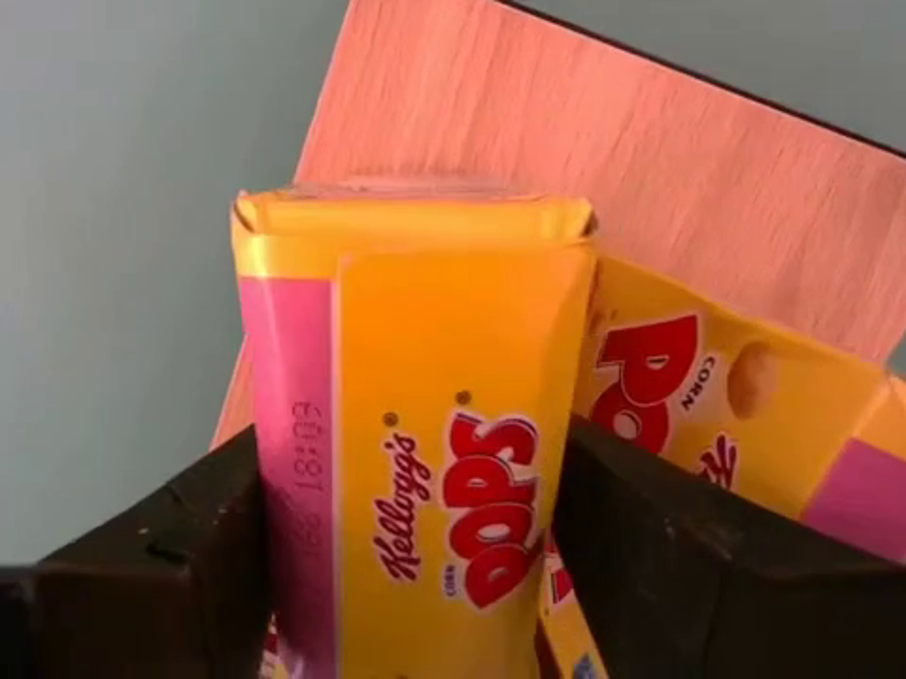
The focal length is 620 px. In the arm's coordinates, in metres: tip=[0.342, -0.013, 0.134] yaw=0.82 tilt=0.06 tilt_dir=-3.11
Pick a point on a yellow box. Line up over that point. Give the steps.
Yellow box: pixel (423, 415)
Where the gripper would land: (437, 446)
Offset right in the picture: about -0.004 m
Offset up in the picture: about 0.020 m
Picture right, in the arm's axes = (cos(yaw), sin(yaw)) = (cos(0.82), sin(0.82)) = (0.682, 0.731)
Picture up, in the arm's axes = (-sin(yaw), cos(yaw)) = (-0.731, 0.682)
Move = offset right * picture right + offset up * picture up = -0.004 * (0.682, 0.731) + 0.020 * (-0.731, 0.682) = (-0.017, 0.011) m
Goal = tip + move = (0.342, -0.013) + (-0.017, 0.011) = (0.325, -0.002) m
Length of the move = sqrt((-0.017)^2 + 0.011^2) = 0.02025 m
Lined up already (within 0.02 m)? 0.02025 >= 0.02, so no
